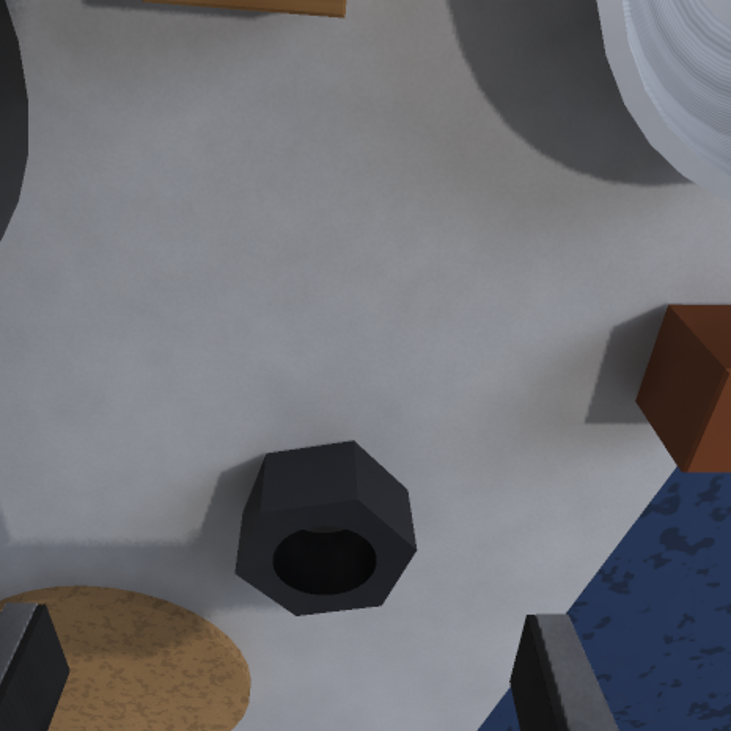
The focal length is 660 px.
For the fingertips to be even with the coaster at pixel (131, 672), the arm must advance 1.9 in.
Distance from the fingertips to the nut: 2.0 in.
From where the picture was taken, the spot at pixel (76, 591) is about 7.6 in away.
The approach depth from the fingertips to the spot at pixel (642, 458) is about 2.1 in.
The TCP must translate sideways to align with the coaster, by 2.2 in left.
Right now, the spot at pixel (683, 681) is 6.8 in from the gripper tips.
